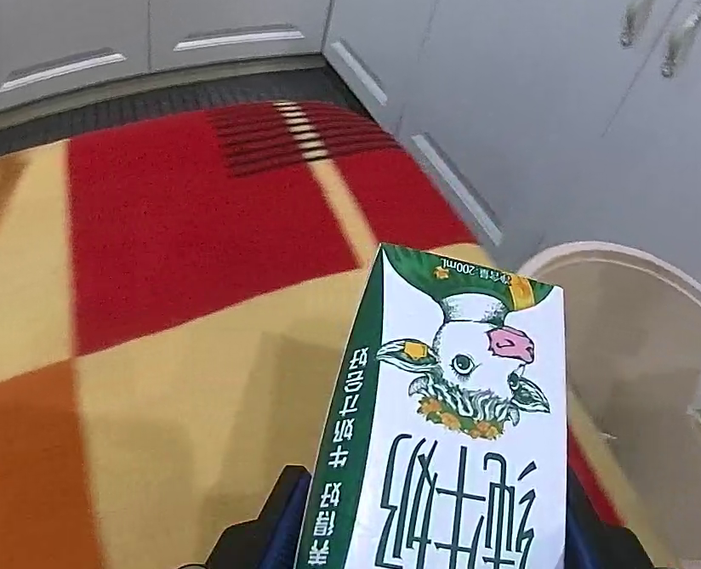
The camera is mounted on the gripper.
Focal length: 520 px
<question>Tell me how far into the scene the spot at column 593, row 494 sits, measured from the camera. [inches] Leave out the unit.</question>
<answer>6.9</answer>
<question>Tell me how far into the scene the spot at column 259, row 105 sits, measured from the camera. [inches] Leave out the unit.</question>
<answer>12.2</answer>
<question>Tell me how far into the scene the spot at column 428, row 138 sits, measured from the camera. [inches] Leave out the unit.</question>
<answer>39.6</answer>
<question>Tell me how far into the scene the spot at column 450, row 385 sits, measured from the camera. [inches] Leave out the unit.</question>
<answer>3.9</answer>
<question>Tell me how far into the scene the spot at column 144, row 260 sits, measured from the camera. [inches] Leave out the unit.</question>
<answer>8.6</answer>
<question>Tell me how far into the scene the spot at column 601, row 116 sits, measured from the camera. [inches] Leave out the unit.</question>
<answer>24.0</answer>
